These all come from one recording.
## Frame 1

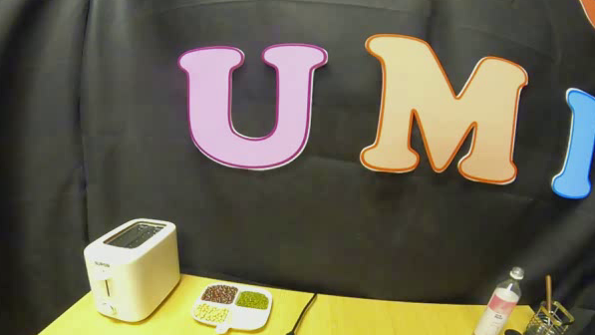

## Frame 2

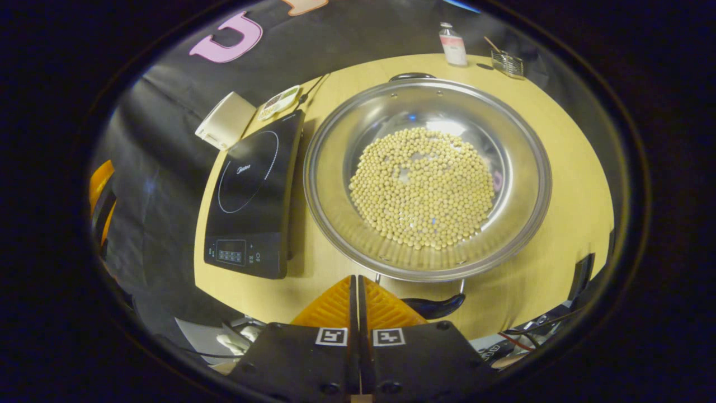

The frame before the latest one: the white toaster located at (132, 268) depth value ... 45 cm
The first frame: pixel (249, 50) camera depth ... 59 cm
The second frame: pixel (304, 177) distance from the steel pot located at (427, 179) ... 16 cm
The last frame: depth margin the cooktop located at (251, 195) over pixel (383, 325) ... 19 cm
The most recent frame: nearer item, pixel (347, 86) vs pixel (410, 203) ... pixel (410, 203)
